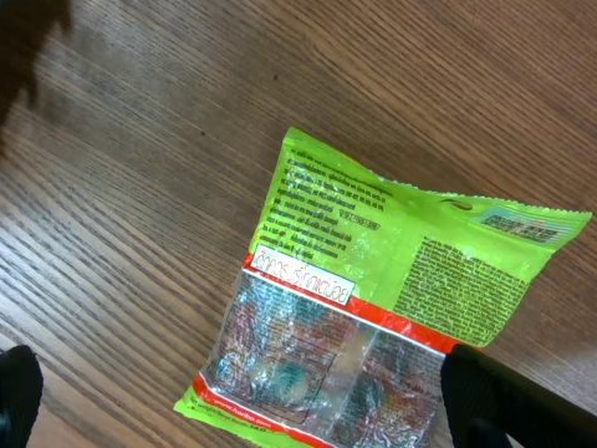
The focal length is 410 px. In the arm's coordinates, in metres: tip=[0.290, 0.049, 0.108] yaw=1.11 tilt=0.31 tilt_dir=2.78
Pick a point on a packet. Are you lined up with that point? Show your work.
Packet: at (389, 266)
Where the gripper would land: (249, 263)
Gap right in the image: about 0.065 m
Gap up in the image: about 0.002 m
Image right, in the arm's axes = (cos(yaw), sin(yaw)) = (cos(1.11), sin(1.11)) = (0.445, 0.896)
Image up, in the arm's axes = (-sin(yaw), cos(yaw)) = (-0.896, 0.445)
Move = gap right * image right + gap up * image up = 0.065 * (0.445, 0.896) + 0.002 * (-0.896, 0.445) = (0.027, 0.059) m
New position = tip + move = (0.290, 0.049) + (0.027, 0.059) = (0.317, 0.108) m
Length of the move = sqrt(0.027^2 + 0.059^2) = 0.065 m
Lined up (within 0.02 m)? 0.065 >= 0.02, so no
